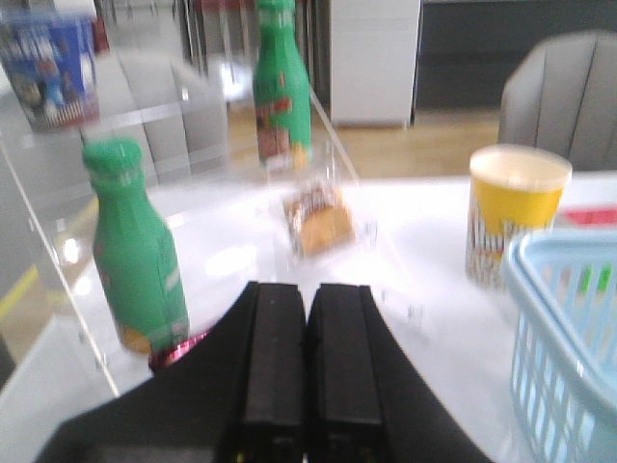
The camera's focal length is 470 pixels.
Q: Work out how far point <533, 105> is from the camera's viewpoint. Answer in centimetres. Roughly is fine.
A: 163 cm.
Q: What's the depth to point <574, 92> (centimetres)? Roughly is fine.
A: 161 cm.
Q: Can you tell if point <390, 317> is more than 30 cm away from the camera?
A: Yep.
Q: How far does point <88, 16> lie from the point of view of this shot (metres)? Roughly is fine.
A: 0.45 m.
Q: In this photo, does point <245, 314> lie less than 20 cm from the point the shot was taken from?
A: Yep.
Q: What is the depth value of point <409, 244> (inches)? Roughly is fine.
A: 30 in.
